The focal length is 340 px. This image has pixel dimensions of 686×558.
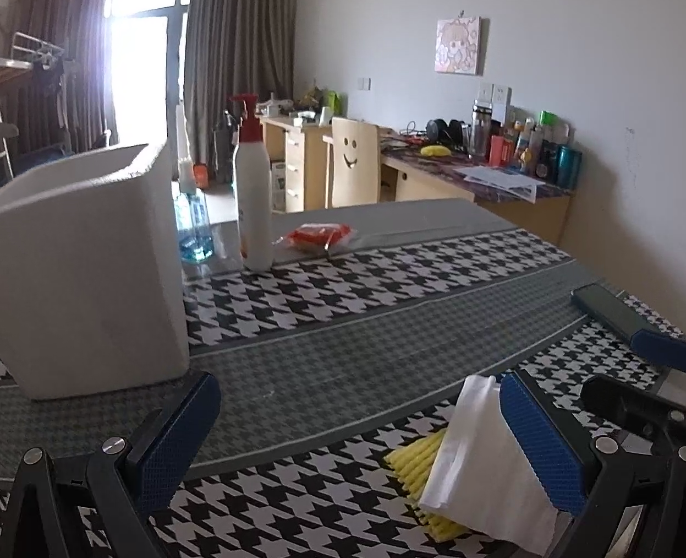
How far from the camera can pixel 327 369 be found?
0.257 metres

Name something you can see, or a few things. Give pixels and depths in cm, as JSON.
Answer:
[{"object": "houndstooth table", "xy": [357, 287], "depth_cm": 35.8}, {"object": "white foam box", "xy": [76, 271], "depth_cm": 15.9}, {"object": "red packet", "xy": [318, 238], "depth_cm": 41.1}, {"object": "blue spray bottle", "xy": [192, 221], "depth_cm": 36.5}, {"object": "white pump bottle", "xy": [255, 188], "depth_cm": 32.9}, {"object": "yellow ribbed cloth", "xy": [415, 461], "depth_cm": 17.3}]

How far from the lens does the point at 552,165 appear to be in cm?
96.1

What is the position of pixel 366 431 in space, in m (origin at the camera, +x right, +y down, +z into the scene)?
(0.014, 0.101, 0.208)

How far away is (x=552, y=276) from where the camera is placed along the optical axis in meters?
0.403

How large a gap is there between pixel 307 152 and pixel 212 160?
1.895m

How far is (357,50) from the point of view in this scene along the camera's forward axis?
1977 mm

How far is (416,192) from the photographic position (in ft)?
3.102

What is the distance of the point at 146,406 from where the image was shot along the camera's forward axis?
0.678ft

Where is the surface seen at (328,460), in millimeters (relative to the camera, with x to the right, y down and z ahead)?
(-10, 112, 188)

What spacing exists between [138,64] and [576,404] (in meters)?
3.992

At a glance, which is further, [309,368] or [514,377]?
[309,368]

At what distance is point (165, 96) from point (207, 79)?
508 millimetres

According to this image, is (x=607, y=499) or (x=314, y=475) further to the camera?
(x=314, y=475)

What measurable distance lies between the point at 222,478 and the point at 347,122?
1.197m

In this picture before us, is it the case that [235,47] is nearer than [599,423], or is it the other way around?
[599,423]

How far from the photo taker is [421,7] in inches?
52.73

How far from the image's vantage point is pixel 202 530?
13.7 centimetres
